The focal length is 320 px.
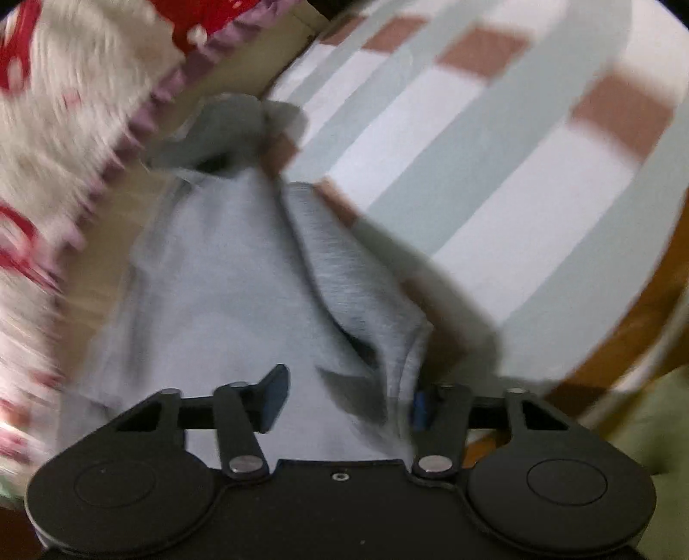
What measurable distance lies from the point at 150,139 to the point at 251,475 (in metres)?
0.494

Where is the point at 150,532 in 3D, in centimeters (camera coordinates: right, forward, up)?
(-2.9, 3.4, -3.7)

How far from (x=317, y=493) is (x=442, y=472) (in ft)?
0.079

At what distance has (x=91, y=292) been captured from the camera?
549 mm

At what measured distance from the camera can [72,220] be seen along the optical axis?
41.1 cm

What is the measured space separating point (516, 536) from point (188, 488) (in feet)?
0.186

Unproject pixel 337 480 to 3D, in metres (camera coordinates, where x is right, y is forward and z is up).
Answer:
(0.000, 0.054, -0.034)

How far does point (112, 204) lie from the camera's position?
446mm

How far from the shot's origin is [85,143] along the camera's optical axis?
343mm

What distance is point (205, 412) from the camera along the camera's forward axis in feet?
0.279

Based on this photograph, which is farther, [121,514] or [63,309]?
[63,309]

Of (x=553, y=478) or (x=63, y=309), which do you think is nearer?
(x=553, y=478)

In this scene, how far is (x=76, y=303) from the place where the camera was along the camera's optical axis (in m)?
0.545

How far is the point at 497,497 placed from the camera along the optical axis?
0.143 feet

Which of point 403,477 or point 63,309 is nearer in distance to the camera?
point 403,477

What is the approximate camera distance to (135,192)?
1.494 ft

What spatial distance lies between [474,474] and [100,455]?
7.7 centimetres
